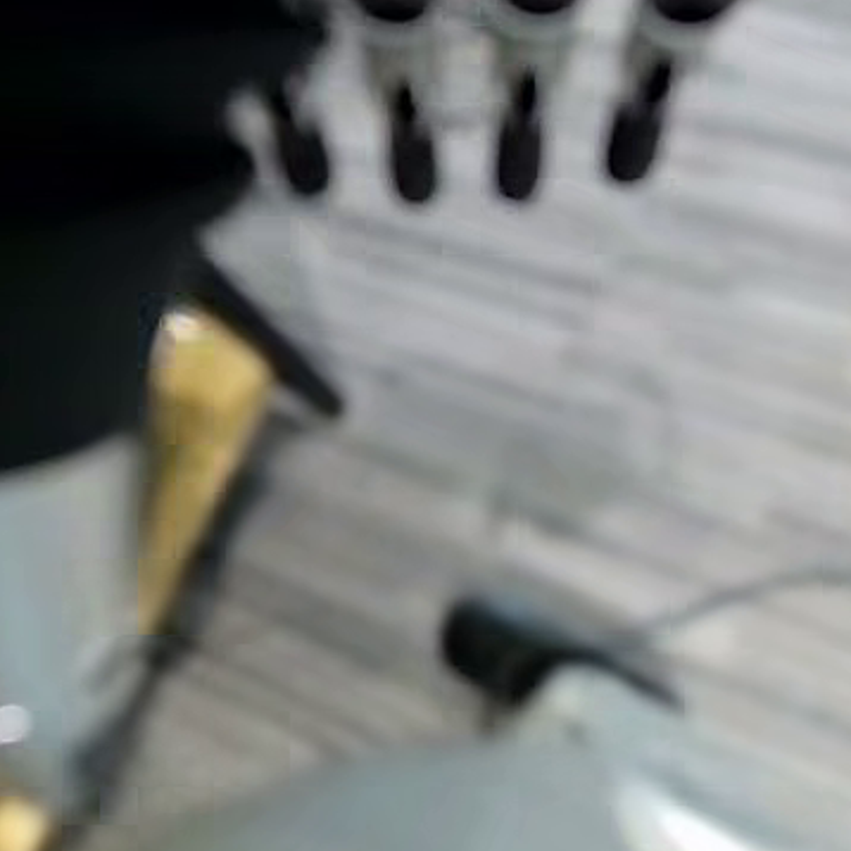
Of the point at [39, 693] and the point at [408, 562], the point at [408, 562] is lower.
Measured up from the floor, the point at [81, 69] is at 62.3 cm.
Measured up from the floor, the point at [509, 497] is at 0.0 cm.
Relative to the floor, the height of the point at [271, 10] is 61.8 cm.
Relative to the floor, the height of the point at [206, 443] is 11.9 cm.
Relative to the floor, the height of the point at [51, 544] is 57.7 cm.
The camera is 66.3 cm above the floor.
